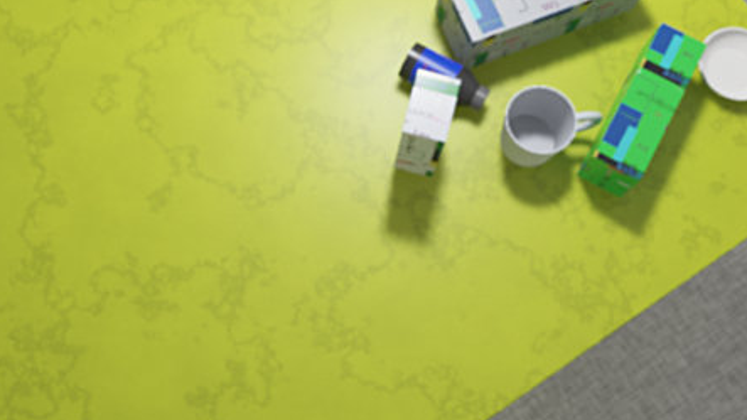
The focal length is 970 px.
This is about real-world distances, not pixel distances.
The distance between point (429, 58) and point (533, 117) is 148 mm.
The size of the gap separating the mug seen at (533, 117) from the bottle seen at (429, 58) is 30 mm.
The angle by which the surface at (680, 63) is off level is 0°.
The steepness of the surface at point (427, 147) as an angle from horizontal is 90°.
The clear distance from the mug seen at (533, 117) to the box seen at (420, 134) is 60 mm.
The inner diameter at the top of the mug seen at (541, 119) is 77 mm.
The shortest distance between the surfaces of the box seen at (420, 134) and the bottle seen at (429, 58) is 13 mm.
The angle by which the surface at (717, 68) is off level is 2°.
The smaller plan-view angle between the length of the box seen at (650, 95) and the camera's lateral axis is 61°.
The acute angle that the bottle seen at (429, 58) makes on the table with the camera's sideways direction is 30°.
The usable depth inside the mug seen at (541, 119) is 74 mm.
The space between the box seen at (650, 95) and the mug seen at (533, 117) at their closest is 6 mm.
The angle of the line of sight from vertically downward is 14°.
